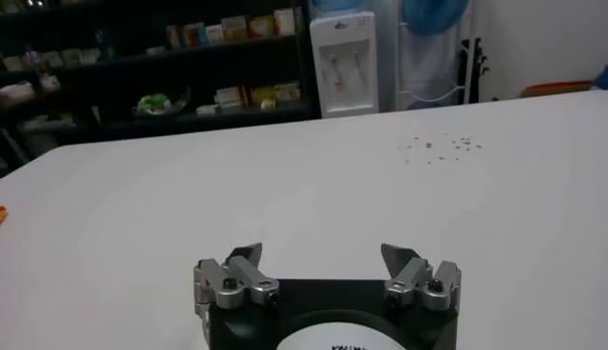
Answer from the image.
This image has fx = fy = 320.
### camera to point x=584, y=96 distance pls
0.55 meters

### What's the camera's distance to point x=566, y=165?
0.40 meters

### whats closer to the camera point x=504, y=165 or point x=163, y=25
Point x=504, y=165

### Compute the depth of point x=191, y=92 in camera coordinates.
2.06 meters

